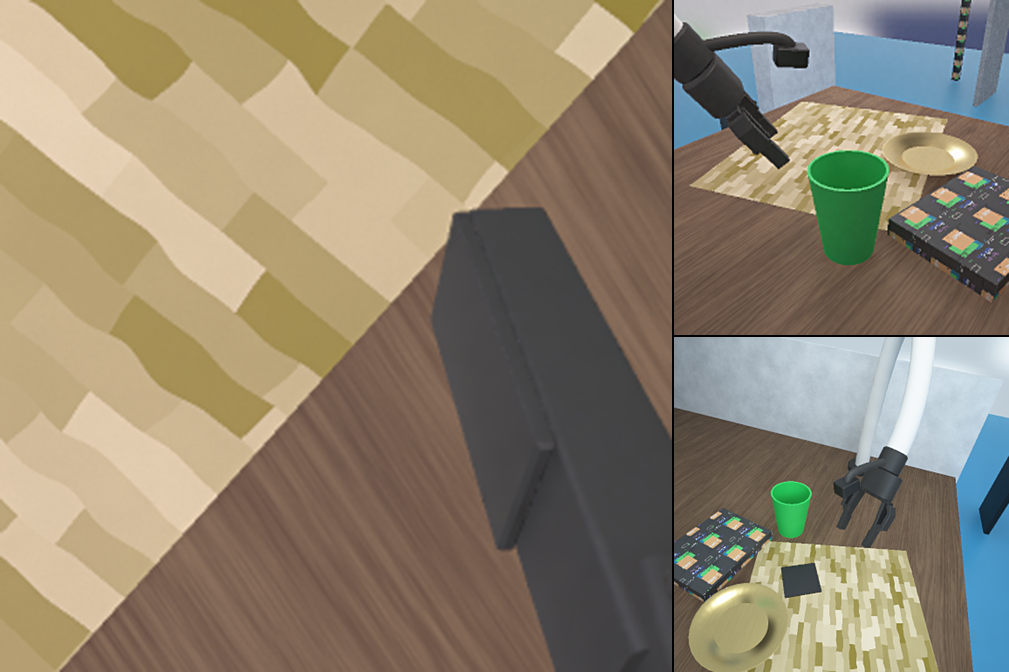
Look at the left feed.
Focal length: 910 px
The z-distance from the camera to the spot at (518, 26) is 0.177m.
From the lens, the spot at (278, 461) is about 0.200m away.
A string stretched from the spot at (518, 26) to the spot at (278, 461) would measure 0.100m.
